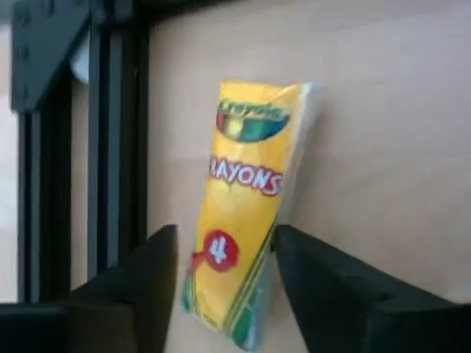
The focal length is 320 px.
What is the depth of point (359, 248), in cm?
10.9
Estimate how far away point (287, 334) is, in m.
0.123
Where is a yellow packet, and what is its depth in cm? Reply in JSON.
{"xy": [265, 114], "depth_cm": 10.0}
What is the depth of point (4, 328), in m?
0.035
